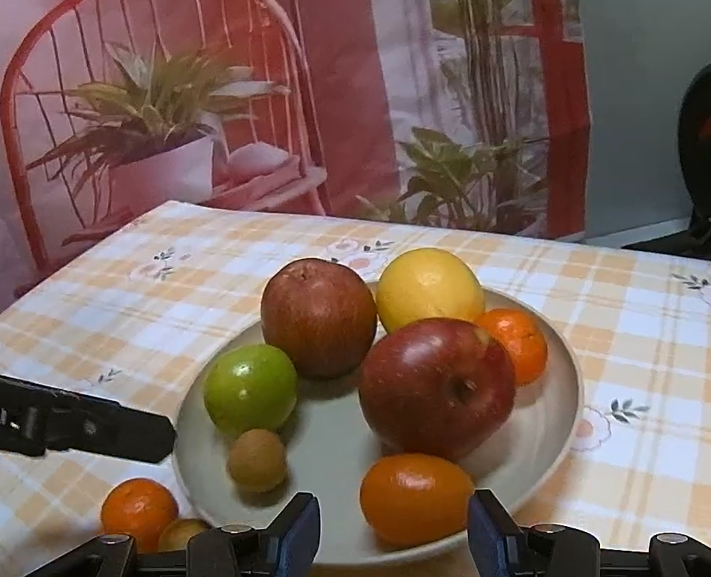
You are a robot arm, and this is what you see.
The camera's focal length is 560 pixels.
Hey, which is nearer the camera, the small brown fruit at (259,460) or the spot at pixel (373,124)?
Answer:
The small brown fruit at (259,460)
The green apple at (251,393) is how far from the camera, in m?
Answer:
0.253m
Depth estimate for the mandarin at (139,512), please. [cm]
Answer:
21.5cm
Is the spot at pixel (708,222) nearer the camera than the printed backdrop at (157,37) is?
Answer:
No
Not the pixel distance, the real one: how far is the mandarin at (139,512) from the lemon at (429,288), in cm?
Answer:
17.4cm
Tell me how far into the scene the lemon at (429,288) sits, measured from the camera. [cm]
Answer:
27.9cm
